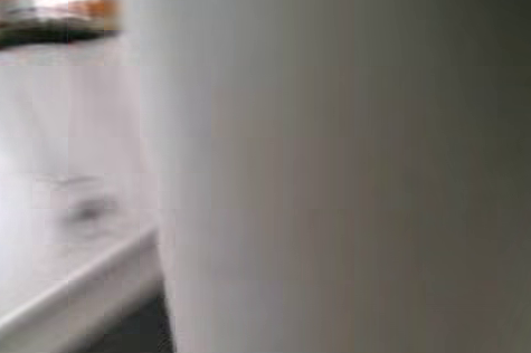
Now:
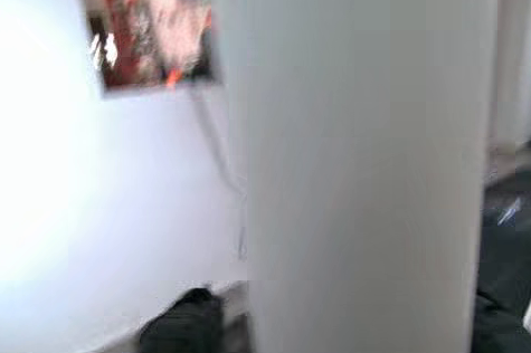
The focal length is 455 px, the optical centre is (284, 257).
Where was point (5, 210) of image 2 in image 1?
out of view
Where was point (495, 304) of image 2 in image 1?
on the gripper
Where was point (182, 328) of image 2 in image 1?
on the gripper
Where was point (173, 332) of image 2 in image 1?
on the gripper
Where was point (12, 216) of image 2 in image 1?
out of view
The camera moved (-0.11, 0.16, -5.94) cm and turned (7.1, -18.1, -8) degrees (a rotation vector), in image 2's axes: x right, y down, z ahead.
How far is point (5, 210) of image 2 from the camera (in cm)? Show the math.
Same point in image 1: out of view, so can't triangulate
Estimated depth ≈ 81.7 cm
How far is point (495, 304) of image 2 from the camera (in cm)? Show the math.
Same point in image 1: it moves with the camera, so can't triangulate
Estimated depth ≈ 8.2 cm
